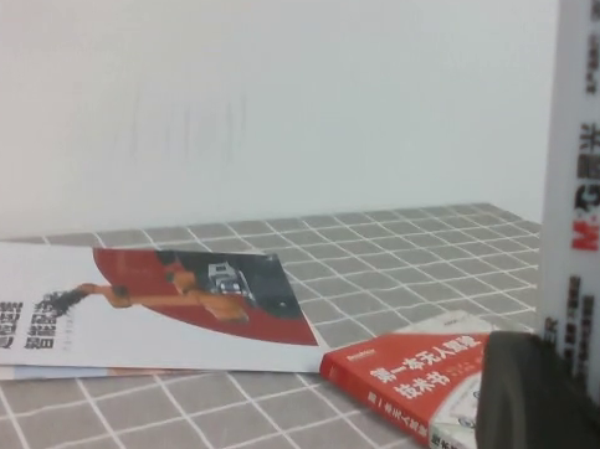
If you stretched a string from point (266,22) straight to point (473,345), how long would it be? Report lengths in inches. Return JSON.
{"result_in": 15.0}
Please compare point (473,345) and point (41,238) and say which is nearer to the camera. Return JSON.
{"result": "point (473,345)"}
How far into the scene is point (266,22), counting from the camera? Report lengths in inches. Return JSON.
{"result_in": 29.9}
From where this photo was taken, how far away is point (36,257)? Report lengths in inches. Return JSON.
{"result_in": 26.2}
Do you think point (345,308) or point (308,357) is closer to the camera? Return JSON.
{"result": "point (308,357)"}
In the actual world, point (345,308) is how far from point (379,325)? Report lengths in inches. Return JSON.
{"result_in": 1.5}
